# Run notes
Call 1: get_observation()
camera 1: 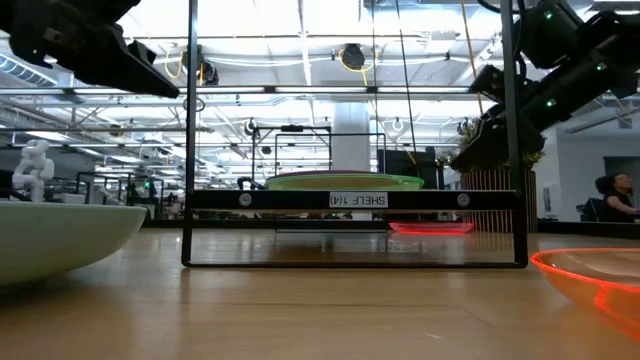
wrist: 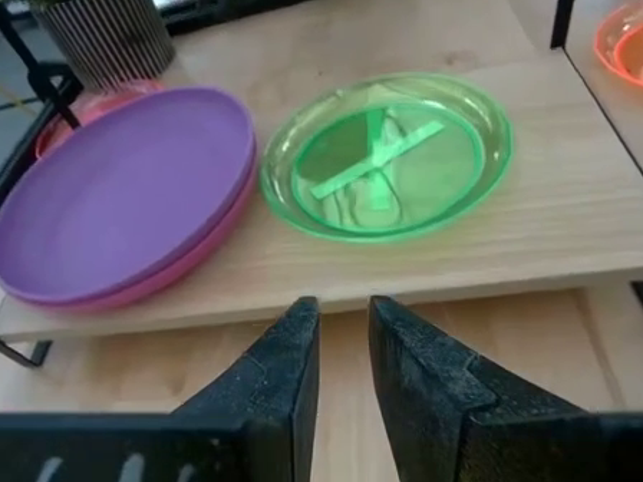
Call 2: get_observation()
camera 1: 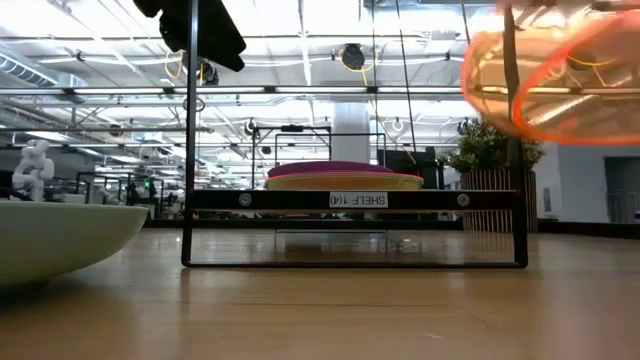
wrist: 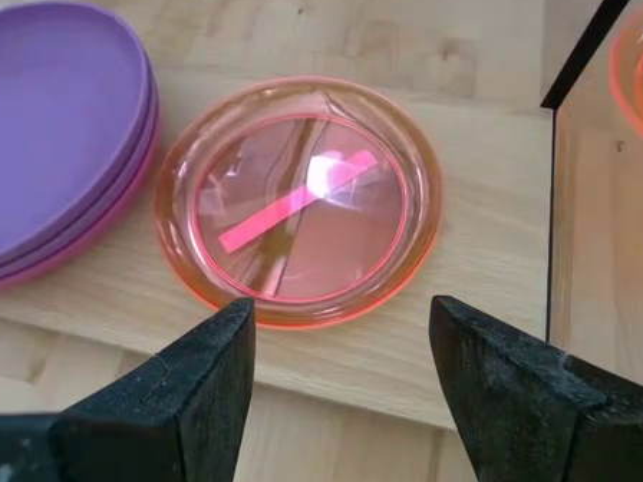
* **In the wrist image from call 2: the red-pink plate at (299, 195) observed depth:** 0.267 m.
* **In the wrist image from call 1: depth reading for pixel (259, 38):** 0.588 m.
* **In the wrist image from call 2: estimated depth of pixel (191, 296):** 0.246 m.
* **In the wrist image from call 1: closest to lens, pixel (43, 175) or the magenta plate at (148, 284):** The magenta plate at (148, 284).
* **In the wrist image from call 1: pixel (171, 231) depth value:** 0.295 m.
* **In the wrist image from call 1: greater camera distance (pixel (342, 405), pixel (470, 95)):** Pixel (470, 95).
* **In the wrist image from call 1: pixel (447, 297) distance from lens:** 0.243 m.
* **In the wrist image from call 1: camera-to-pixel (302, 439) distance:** 0.070 m.
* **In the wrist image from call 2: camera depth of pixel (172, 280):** 0.250 m.
